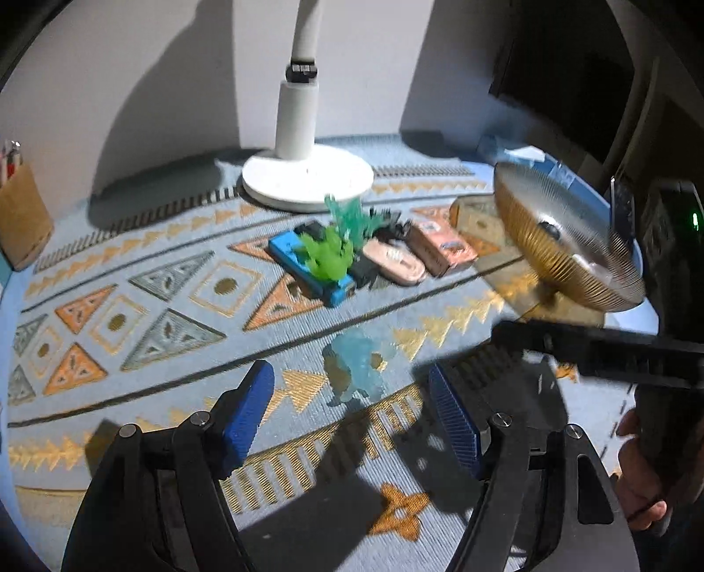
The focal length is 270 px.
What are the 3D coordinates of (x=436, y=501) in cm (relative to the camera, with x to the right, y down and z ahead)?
(5.1, 12.2, 11.8)

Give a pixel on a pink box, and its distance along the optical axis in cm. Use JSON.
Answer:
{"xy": [440, 247], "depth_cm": 22.9}

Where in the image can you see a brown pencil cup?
(20, 220)

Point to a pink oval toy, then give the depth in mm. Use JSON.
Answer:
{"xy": [396, 264], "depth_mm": 220}

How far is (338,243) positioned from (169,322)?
13.9 cm

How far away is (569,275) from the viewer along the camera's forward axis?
0.622 feet

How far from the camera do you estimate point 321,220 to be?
0.851 ft

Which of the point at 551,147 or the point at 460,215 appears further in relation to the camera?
the point at 551,147

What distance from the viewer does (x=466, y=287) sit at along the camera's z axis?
233 mm

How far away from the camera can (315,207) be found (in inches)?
10.15

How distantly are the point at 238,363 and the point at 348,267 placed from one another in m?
0.107

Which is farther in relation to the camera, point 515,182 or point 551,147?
point 551,147

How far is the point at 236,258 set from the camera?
8.36 inches

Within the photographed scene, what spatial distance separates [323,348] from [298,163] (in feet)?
0.770

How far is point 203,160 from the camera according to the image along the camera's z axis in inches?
11.95

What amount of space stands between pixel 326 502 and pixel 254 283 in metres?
0.160

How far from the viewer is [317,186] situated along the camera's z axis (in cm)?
26.9

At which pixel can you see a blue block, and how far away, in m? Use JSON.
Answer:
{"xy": [308, 273], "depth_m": 0.198}

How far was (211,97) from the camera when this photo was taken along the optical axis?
0.245m

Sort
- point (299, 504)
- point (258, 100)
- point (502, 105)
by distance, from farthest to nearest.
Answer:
1. point (502, 105)
2. point (258, 100)
3. point (299, 504)

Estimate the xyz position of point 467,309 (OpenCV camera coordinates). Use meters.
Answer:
(0.101, 0.014, 0.215)
